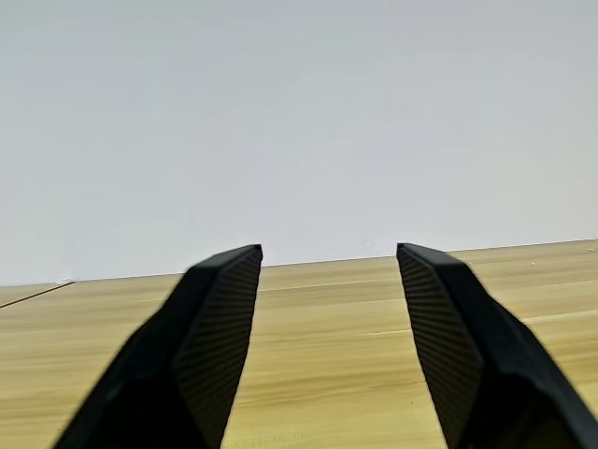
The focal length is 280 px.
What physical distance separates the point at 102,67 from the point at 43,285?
45.8 centimetres

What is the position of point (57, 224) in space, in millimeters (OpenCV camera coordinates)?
(-494, -33, 556)

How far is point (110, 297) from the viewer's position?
55.1 cm

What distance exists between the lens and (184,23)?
19.63 inches

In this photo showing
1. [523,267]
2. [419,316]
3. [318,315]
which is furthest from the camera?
[523,267]

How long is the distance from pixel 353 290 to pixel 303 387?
10.74 inches

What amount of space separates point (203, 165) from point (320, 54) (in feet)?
0.984

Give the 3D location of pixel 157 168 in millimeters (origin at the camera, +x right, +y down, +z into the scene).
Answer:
(-291, -139, 547)

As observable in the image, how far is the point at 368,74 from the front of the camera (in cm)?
53.4

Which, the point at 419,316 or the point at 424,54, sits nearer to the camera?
the point at 419,316

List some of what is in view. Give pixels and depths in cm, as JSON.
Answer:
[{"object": "plain pale wall", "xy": [300, 123], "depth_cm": 54.5}]

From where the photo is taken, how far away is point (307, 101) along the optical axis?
1.764ft

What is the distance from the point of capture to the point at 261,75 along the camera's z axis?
52.3cm

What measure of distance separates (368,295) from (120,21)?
0.650 metres

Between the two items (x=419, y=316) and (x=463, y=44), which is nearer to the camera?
(x=419, y=316)

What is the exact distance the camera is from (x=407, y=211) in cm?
60.0

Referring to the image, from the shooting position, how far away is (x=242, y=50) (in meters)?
0.511

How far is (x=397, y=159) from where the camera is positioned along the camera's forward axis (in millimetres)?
574
